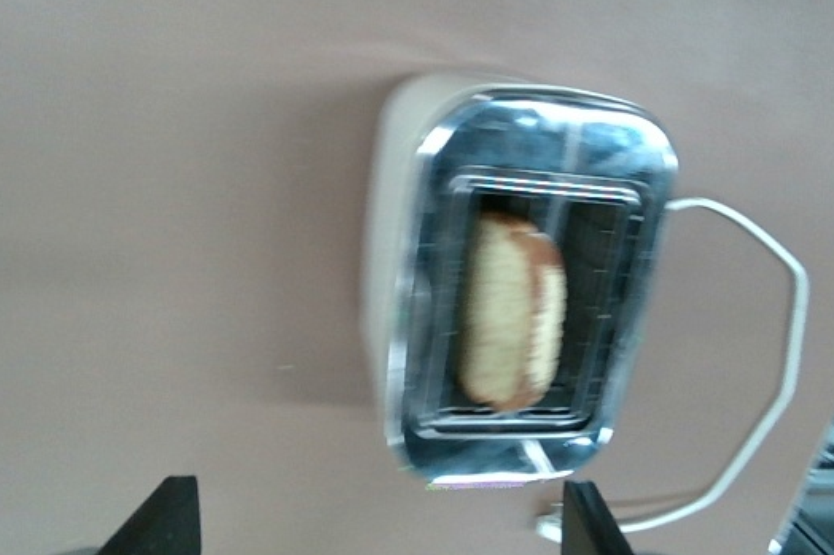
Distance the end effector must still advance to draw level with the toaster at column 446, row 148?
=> 16.6cm
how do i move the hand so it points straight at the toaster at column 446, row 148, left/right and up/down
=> 2.2cm to the right, 10.4cm up
